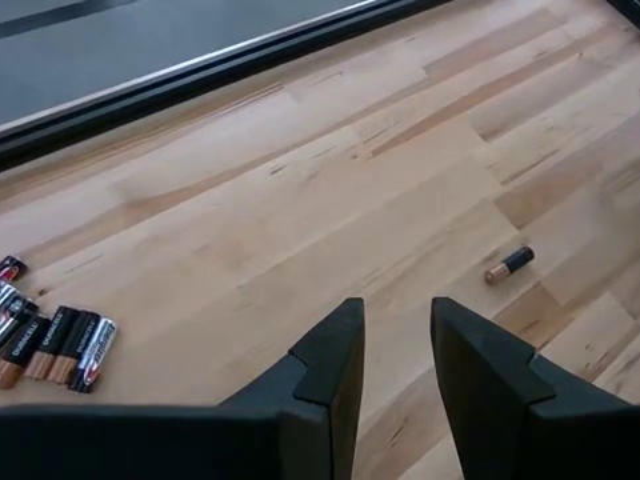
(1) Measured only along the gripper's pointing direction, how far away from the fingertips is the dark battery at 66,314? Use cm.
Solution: About 15.8 centimeters.
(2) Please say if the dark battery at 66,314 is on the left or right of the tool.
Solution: It's left for the dark battery at 66,314.
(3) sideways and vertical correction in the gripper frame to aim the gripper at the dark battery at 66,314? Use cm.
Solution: Go 21.2 centimeters to the left and 8.8 centimeters down.
